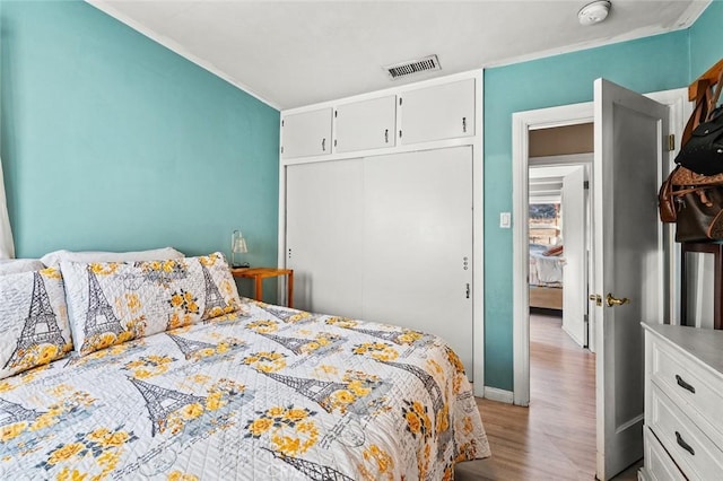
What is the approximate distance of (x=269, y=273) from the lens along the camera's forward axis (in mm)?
2906

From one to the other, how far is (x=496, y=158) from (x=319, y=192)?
167cm

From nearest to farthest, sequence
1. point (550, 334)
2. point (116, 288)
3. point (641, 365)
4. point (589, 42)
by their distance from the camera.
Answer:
point (116, 288) → point (641, 365) → point (589, 42) → point (550, 334)

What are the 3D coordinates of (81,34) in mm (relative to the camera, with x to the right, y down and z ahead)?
(-1603, -1182, 1927)

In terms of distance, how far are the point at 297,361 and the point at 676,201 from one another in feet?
6.54

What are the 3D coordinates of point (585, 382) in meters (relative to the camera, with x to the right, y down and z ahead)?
(1.90, 1.20, 2.85)

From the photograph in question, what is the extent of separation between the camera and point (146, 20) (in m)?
2.14

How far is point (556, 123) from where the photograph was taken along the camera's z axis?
242 cm

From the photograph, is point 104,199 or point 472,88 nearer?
point 104,199

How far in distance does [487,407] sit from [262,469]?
7.14 ft

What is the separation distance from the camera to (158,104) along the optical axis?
7.65 feet

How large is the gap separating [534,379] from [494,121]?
2211 millimetres

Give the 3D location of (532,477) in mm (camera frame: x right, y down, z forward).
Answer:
(875, 1210, 1718)

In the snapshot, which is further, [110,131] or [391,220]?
[391,220]

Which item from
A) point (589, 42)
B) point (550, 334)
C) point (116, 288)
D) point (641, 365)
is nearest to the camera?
point (116, 288)

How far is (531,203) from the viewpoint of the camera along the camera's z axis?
7188 millimetres

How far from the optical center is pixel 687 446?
129cm

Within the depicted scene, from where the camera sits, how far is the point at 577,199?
403cm

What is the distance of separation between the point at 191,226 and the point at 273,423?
81.2 inches

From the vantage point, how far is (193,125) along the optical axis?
8.47 ft

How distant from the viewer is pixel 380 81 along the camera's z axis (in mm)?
2887

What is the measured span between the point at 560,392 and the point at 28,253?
362 centimetres
